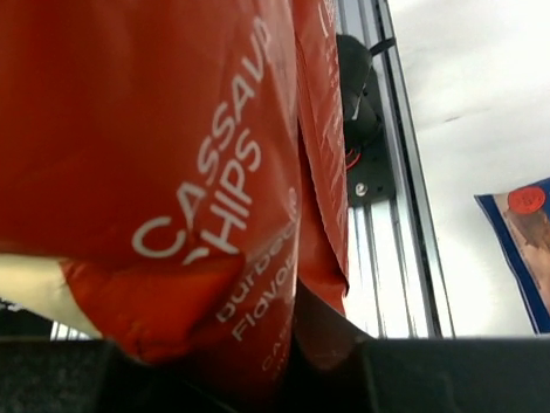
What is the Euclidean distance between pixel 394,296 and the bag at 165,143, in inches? 17.7 inches
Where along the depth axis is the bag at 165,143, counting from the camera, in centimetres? 5.2 centimetres
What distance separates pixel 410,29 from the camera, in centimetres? 60.3 centimetres
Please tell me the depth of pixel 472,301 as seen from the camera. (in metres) 0.433 metres
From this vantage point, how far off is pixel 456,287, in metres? 0.445 metres
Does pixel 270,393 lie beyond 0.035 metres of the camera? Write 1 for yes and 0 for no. 1
